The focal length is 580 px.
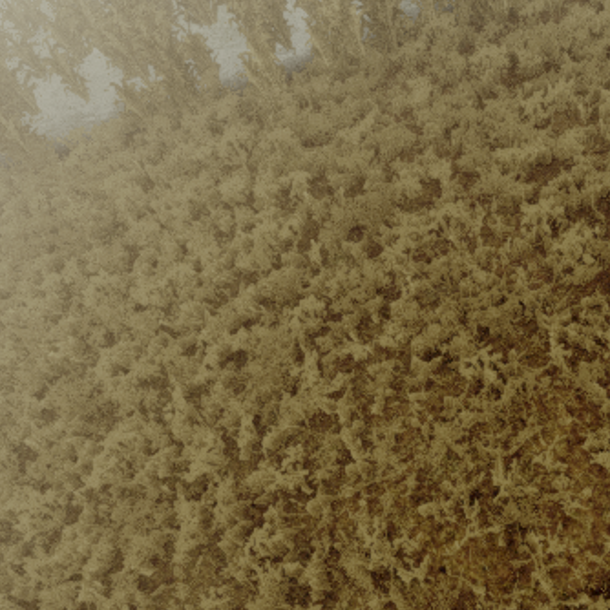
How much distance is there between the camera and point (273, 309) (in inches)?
357

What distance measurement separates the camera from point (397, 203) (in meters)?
9.07

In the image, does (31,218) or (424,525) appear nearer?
(424,525)

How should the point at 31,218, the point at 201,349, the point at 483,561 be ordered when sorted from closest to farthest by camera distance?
1. the point at 483,561
2. the point at 201,349
3. the point at 31,218

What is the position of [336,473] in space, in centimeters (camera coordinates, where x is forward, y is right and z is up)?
(747, 45, -207)

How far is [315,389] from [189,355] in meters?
2.38

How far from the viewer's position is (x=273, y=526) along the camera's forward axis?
758 cm

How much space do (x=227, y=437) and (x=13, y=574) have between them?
3.03m

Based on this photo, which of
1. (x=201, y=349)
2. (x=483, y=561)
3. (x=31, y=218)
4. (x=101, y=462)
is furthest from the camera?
(x=31, y=218)

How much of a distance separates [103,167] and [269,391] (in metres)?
5.86

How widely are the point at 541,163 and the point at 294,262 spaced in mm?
4048

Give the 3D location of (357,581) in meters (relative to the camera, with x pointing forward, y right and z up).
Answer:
(6.91, 0.65, -3.12)

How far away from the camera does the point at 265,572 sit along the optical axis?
6739mm

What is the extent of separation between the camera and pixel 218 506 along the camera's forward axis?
7.39 metres

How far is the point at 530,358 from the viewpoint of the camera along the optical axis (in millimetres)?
7204

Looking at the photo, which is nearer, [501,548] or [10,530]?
[501,548]

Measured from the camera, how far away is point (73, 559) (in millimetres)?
8151

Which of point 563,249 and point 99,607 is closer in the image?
point 563,249

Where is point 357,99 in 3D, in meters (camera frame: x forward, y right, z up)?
(10.35, 0.99, 3.76)

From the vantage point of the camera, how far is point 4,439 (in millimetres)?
9721

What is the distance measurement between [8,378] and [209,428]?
4183mm

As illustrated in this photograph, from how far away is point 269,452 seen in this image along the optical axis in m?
8.05

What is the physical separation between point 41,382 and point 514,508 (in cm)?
735
